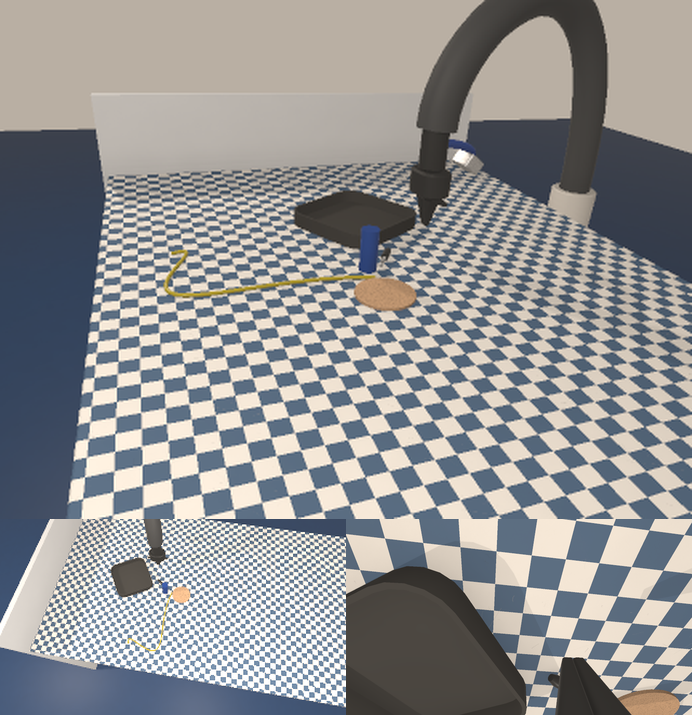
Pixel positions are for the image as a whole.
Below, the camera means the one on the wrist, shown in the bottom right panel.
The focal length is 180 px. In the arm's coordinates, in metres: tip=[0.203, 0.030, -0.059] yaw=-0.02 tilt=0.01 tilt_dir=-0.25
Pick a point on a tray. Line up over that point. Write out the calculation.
Tray: at (424, 651)
Spot straight below the gripper: (559, 621)
Error right in the picture ≈ -0.114 m
Error up in the picture ≈ -0.033 m
Picture right, in the arm's axes = (cos(yaw), sin(yaw)) = (cos(-0.02), sin(-0.02)) = (1.000, -0.020)
Picture up, in the arm's axes = (-sin(yaw), cos(yaw)) = (0.020, 1.000)
Move = error right × picture right + error up × picture up = -0.114 × (1.000, -0.020) + (-0.033) × (0.020, 1.000) = (-0.115, -0.031) m
New position = tip + move = (0.203, 0.030) + (-0.115, -0.031) = (0.088, -0.001) m
Length of the move = √((-0.115)² + (-0.031)²) = 0.119 m
Already lined up (within 0.02 m)? 0.119 ≥ 0.02, so no
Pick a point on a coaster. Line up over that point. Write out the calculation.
Coaster: at (650, 702)
Spot straight below the gripper: (559, 621)
Error right in the picture ≈ 0.120 m
Error up in the picture ≈ -0.111 m
Picture right, in the arm's axes = (cos(yaw), sin(yaw)) = (cos(-0.02), sin(-0.02)) = (1.000, -0.020)
Picture up, in the arm's axes = (-sin(yaw), cos(yaw)) = (0.020, 1.000)
Move = error right × picture right + error up × picture up = 0.120 × (1.000, -0.020) + (-0.111) × (0.020, 1.000) = (0.118, -0.113) m
New position = tip + move = (0.203, 0.030) + (0.118, -0.113) = (0.321, -0.083) m
Length of the move = √(0.118² + (-0.113)²) = 0.163 m
Already lined up (within 0.02 m)? 0.163 ≥ 0.02, so no
